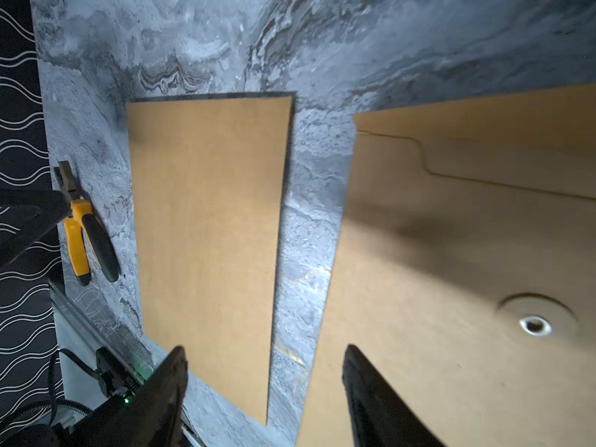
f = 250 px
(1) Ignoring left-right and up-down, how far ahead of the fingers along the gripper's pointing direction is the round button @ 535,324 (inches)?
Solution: 0.5 in along the approach axis.
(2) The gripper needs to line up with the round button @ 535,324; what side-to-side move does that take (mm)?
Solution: About 110 mm to the right.
